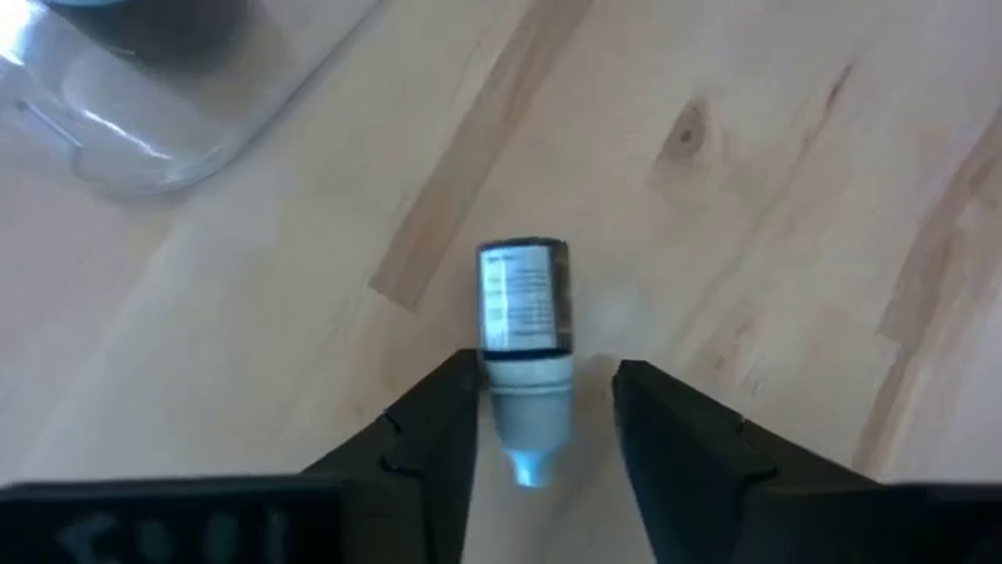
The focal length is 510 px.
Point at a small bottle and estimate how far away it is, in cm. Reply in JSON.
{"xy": [526, 334], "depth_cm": 9.7}
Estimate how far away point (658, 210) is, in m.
0.118
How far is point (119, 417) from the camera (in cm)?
10.6
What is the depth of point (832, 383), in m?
0.116
